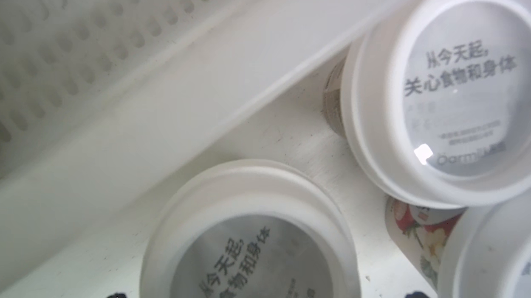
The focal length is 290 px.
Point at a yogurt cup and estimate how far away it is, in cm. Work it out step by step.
Location: (251, 284)
Endpoints: (140, 281), (358, 281)
Size in pixels = 358 − 140 = 218 px
True size ≈ 6.6 cm
Depth = focal length × true size ÷ size in pixels = 290 × 6.6 ÷ 218 = 8.8 cm
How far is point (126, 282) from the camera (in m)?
0.16
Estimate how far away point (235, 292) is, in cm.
9.4
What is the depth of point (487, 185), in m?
0.09
